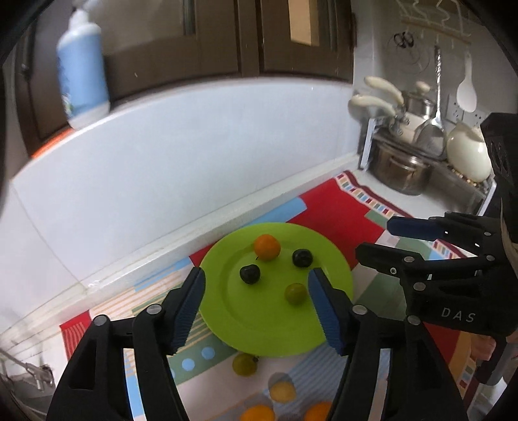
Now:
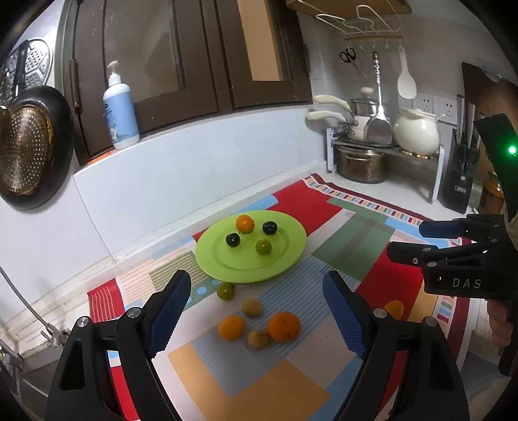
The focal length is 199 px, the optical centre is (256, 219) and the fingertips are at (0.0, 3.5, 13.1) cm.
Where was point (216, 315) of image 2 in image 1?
[232, 394]
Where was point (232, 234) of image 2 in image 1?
[249, 267]
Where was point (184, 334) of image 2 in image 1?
[191, 413]
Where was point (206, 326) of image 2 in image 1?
[220, 407]
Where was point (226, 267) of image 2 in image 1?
[240, 322]
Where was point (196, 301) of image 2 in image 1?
[202, 368]
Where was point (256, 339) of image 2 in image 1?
out of view
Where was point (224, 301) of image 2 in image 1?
[242, 377]
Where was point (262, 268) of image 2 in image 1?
[294, 331]
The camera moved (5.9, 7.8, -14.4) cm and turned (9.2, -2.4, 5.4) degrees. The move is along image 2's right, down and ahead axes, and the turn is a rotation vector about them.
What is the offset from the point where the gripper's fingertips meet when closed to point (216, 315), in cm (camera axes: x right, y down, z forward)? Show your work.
In image 1: (232, 394)
Lens distortion: too large to triangulate
Depth by eye ≈ 27.1 cm
Right of the camera ≈ -6.1 cm
Down from the camera ≈ 14.4 cm
Offset = (right, down, depth) − fingertips = (-6.1, 14.4, 27.1) − (0.0, 3.5, 13.1) = (-6.1, 10.9, 14.0) cm
Between the fingers? no
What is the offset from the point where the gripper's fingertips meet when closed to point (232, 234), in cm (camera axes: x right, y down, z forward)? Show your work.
In image 1: (249, 267)
Lens distortion: small
Without the rotation = (249, 267) rotated by (-9.2, 2.4, -5.4) degrees = (264, 303)
Disparity in y = 303 − 234 = 69 px
Pixels from centre = 303 − 219 = 84 px
Depth = (focal length × move down − pixels from centre × move ahead) ÷ disparity = (199 × 7.8 − 84 × (-14.4)) ÷ 69 = (1552.2 − (-1209.6)) ÷ 69 = 2761.8 ÷ 69 = 40.0 cm
Right of the camera = (x − centre x) × depth ÷ focal length = (232 − 256) × 40.0 ÷ 199 = -4.8 cm
Down from the camera = (y − centre y) × depth ÷ focal length = (234 − 219) × 40.0 ÷ 199 = 3.0 cm
Offset = (right, down, depth) − fingertips = (-4.8, 3.0, 40.0) − (0.0, 3.5, 13.1) = (-4.8, -0.5, 26.9) cm
Between the fingers? no
